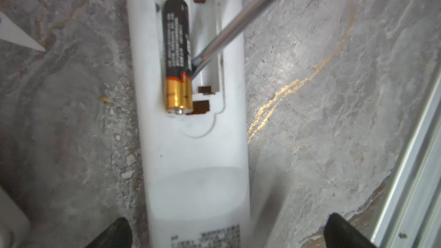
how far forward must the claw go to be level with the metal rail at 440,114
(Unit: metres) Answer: I'd say 0.064 metres.
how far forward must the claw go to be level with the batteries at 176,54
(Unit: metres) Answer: I'd say 0.016 metres.
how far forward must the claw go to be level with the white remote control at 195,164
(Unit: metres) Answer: I'd say 0.006 metres.
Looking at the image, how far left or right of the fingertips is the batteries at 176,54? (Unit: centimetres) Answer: It comes to 1.8 centimetres to the left.
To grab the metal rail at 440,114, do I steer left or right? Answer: Hmm, right.
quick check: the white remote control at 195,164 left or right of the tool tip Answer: Left, I think.
